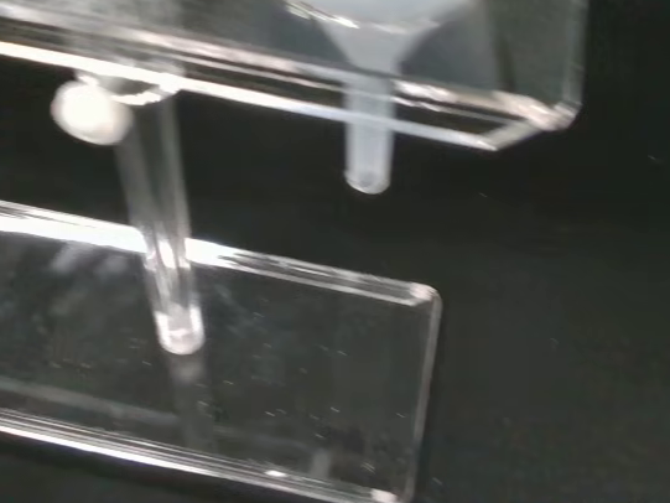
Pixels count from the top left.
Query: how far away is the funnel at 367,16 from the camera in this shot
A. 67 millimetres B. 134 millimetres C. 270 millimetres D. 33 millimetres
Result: B. 134 millimetres
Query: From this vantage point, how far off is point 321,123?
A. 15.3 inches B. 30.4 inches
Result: A. 15.3 inches
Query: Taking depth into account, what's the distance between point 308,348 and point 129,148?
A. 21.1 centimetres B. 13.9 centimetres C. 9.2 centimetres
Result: B. 13.9 centimetres
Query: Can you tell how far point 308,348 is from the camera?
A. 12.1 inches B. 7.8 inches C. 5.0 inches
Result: A. 12.1 inches
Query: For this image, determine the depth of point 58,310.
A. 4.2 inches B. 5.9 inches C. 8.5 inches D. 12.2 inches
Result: D. 12.2 inches
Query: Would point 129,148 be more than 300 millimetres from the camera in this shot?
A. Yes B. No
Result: B. No
